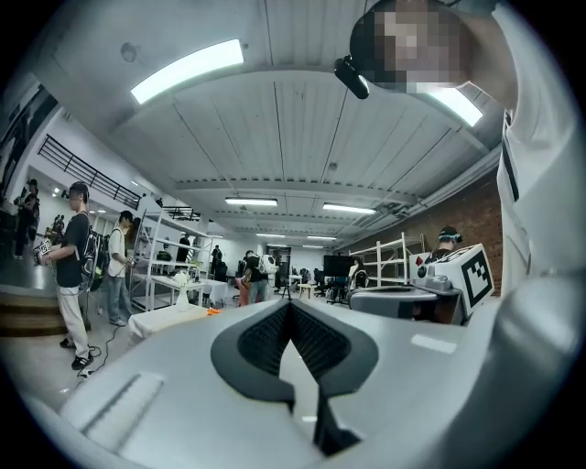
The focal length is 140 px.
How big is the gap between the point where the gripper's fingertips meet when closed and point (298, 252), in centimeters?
536.9

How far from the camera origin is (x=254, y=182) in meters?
2.697

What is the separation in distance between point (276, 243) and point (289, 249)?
23.37 inches

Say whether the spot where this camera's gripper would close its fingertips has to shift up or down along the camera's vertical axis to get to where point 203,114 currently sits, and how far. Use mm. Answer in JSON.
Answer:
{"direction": "up", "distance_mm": 1514}

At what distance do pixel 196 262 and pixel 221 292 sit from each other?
3.422 ft

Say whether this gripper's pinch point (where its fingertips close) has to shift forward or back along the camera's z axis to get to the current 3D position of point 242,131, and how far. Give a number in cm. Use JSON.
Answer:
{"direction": "forward", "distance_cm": 147.3}

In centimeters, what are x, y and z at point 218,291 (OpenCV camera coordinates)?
(-165.5, 142.4, 290.7)

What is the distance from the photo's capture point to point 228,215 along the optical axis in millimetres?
4523

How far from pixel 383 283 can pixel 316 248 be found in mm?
2810

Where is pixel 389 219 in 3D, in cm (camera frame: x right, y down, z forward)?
(282.7, -34.1, 336.2)

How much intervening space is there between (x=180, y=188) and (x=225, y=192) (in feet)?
3.640

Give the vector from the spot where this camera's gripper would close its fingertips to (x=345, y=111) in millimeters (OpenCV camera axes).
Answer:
(649, -1440, 1115)

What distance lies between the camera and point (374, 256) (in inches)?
162.41

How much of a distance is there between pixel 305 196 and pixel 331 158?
1.311m

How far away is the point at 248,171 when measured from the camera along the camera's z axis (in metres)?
2.472

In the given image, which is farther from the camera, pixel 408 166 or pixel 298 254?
pixel 298 254

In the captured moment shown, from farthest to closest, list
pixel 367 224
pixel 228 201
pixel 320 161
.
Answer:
pixel 367 224 → pixel 228 201 → pixel 320 161

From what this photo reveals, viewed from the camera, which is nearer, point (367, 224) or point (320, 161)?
point (320, 161)

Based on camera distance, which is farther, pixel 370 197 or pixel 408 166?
pixel 370 197

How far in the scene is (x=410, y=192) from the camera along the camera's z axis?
251.3cm

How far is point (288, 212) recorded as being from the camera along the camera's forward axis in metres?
4.363

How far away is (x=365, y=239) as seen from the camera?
4.765 metres

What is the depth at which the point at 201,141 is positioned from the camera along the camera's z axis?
1.685 meters

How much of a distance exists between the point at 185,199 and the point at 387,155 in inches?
178.46

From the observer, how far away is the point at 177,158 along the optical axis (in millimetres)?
1973

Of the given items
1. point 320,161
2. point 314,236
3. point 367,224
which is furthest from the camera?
point 314,236

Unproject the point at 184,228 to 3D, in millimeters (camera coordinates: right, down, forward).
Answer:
(-2377, -68, 2726)
